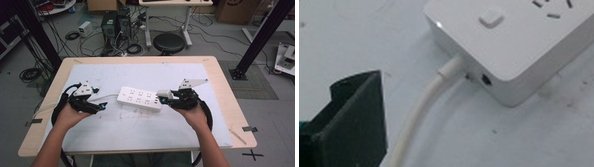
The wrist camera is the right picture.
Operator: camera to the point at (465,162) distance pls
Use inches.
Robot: 8.3 inches
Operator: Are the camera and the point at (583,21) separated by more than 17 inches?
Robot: no
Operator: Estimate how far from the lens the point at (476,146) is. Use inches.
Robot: 8.5 inches
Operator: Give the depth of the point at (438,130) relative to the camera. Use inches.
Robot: 9.0 inches
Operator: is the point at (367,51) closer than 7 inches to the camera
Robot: no
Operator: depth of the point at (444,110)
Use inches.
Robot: 9.2 inches
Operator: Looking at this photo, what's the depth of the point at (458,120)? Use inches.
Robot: 9.0 inches
